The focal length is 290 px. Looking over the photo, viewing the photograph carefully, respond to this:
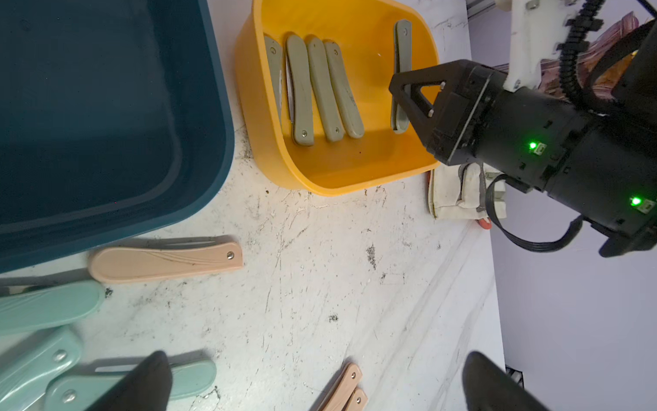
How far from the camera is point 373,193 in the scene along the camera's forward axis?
1.183 ft

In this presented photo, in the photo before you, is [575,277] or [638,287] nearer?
[638,287]

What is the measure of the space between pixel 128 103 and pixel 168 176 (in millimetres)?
52

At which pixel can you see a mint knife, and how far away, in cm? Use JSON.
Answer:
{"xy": [2, 314], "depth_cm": 14.9}

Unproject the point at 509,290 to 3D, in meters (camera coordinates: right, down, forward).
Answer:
(0.381, 0.168, 0.627)

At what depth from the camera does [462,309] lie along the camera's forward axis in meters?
0.491

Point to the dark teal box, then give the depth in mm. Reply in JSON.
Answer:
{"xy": [200, 82], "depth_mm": 183}

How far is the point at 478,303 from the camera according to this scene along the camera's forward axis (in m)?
0.531

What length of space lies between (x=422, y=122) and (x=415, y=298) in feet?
0.797

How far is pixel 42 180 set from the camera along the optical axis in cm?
16.4

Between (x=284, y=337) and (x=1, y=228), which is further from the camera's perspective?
(x=284, y=337)

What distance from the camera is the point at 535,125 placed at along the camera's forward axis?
0.201 m

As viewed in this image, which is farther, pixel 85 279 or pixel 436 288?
pixel 436 288

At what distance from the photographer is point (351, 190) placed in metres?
0.248

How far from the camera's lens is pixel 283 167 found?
0.211 metres

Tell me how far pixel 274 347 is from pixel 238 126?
185 millimetres

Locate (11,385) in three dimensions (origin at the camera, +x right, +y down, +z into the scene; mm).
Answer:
(-169, 90, 150)

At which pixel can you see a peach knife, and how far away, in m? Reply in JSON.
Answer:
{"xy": [164, 261], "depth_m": 0.200}

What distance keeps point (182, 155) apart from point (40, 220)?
3.40 inches

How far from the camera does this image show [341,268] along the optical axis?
31.9cm
